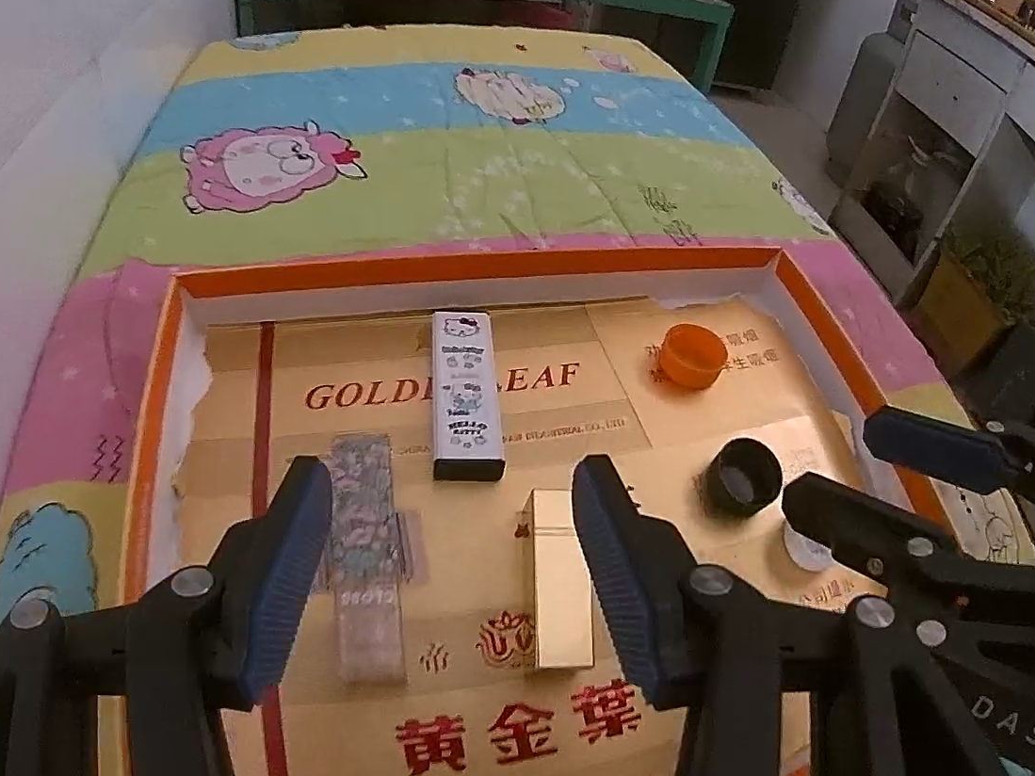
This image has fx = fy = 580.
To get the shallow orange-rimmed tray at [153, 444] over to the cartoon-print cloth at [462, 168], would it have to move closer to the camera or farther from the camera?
farther

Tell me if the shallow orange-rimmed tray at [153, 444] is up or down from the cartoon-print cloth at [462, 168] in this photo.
down

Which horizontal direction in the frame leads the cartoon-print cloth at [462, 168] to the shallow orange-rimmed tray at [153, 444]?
left

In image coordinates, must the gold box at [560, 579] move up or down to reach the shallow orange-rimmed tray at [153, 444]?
up

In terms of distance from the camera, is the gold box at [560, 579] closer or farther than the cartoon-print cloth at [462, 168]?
closer

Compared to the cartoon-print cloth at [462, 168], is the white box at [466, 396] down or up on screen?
down

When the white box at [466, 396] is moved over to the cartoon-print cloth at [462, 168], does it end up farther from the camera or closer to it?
farther

